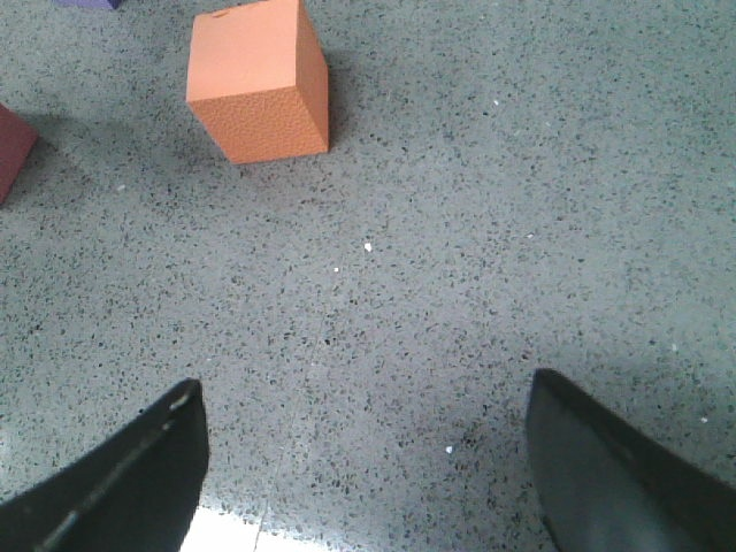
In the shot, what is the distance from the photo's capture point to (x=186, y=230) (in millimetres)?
333

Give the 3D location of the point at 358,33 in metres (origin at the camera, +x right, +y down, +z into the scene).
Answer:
(-0.004, -0.147, 0.366)

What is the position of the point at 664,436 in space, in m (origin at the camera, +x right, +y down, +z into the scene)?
(0.127, 0.073, 0.242)

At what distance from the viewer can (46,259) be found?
0.345 metres

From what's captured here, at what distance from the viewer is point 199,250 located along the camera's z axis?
0.326 meters

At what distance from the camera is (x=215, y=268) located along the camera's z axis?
0.319 metres

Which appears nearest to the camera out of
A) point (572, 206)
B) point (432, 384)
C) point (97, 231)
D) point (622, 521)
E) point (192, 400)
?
point (622, 521)

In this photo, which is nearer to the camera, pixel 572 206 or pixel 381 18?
pixel 572 206

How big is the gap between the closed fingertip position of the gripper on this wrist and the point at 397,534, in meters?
0.158

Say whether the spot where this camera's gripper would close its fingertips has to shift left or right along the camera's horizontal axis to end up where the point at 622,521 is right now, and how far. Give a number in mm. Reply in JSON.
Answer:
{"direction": "right", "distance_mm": 32}

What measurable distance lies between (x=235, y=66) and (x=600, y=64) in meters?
0.200

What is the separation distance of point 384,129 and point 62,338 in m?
0.218

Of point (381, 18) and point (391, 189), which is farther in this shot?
point (381, 18)

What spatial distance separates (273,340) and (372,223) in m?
0.082

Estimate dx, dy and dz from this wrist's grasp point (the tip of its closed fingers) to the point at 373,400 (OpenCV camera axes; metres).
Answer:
(0.001, 0.034, 0.156)

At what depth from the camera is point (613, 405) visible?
0.250 meters

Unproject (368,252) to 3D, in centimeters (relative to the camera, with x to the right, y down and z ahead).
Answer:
(0.2, -0.6, 30.3)

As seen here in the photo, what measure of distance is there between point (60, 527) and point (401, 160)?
0.907 feet

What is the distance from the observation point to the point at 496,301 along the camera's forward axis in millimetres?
279

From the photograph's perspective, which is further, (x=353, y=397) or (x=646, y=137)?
(x=646, y=137)

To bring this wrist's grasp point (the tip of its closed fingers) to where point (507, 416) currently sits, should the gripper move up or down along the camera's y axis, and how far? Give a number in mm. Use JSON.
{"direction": "down", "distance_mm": 38}

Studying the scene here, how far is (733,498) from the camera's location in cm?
7.0

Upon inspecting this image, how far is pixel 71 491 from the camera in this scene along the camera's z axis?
0.244 feet

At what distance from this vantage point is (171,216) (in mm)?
339

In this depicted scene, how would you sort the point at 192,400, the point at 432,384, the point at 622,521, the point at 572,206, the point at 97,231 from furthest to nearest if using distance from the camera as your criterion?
the point at 97,231, the point at 572,206, the point at 432,384, the point at 192,400, the point at 622,521

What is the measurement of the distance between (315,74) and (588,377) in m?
0.215

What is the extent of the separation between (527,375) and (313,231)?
0.135 meters
